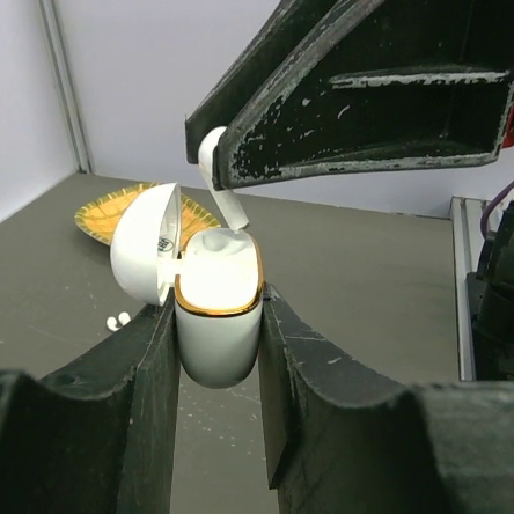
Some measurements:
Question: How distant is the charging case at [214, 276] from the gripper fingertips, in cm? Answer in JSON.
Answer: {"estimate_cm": 3.4}

